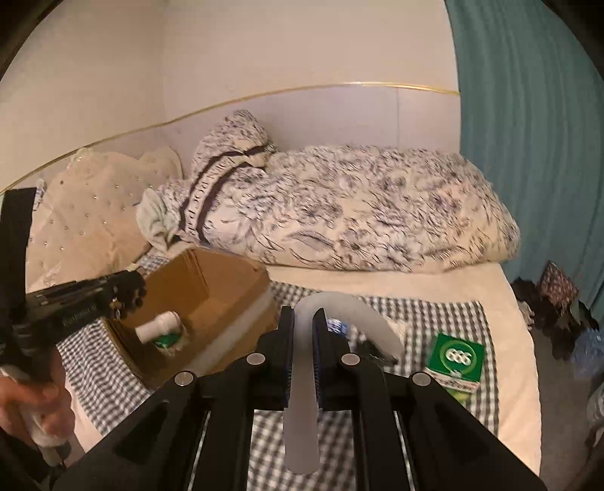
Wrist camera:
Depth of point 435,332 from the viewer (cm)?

about 38.8 centimeters

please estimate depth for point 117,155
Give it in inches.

about 45.4 inches

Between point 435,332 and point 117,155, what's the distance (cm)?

about 193.6 centimeters

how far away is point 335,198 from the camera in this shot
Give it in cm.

about 63.6 centimeters

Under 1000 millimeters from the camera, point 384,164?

yep

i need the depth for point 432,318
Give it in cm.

about 42.1 centimeters

